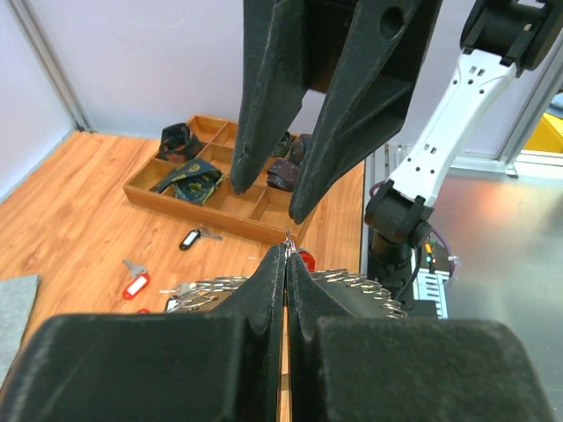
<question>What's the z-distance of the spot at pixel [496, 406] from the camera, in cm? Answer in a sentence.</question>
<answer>The distance between the lens and the spot at pixel [496, 406] is 2.9 cm.</answer>
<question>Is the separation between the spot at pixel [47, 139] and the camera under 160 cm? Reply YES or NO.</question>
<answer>YES</answer>
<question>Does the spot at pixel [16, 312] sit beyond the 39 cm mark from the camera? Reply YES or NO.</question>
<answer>YES</answer>
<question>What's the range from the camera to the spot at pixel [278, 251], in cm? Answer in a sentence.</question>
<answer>In camera coordinates, the spot at pixel [278, 251] has a depth of 13.7 cm.</answer>
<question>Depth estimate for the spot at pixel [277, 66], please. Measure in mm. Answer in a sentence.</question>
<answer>Relative to the camera, the spot at pixel [277, 66] sits at a depth of 140 mm.</answer>
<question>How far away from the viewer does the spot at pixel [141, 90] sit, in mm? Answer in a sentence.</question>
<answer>Measured from the camera, the spot at pixel [141, 90] is 790 mm away.</answer>
